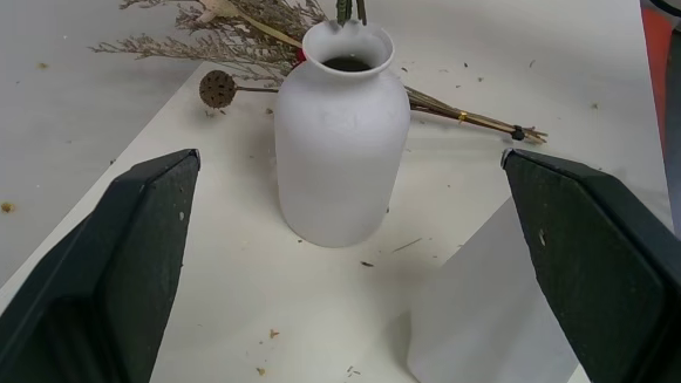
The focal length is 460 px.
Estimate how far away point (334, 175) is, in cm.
23.7
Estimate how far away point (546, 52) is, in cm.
43.6
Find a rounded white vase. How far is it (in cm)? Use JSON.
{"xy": [344, 108], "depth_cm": 21.9}
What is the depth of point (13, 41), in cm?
43.9
